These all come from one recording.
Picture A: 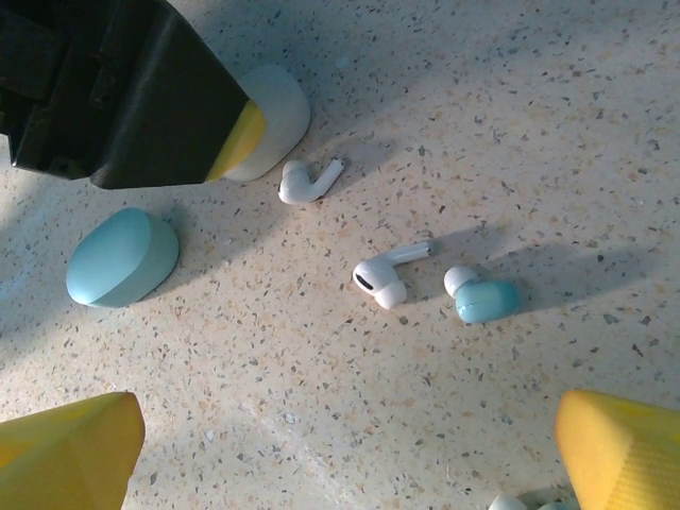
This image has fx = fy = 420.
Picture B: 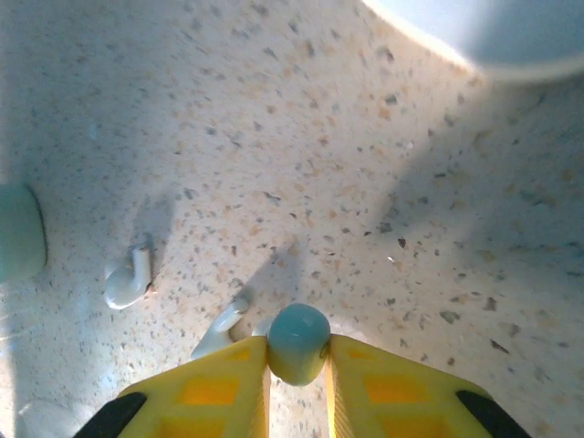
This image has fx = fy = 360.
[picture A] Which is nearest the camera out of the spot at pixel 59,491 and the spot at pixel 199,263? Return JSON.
{"answer": "spot at pixel 59,491"}
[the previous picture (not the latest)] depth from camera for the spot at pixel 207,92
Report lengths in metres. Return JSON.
{"answer_m": 0.136}
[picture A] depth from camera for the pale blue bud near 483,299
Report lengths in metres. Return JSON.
{"answer_m": 0.143}
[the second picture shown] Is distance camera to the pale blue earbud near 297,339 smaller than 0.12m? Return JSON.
{"answer": true}
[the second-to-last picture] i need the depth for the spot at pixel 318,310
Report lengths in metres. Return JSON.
{"answer_m": 0.181}
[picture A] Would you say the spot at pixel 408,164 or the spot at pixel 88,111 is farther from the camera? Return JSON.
{"answer": "spot at pixel 408,164"}
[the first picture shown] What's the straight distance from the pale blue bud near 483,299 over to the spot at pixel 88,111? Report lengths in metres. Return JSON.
{"answer_m": 0.140}
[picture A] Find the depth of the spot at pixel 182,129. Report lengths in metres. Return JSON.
{"answer_m": 0.137}
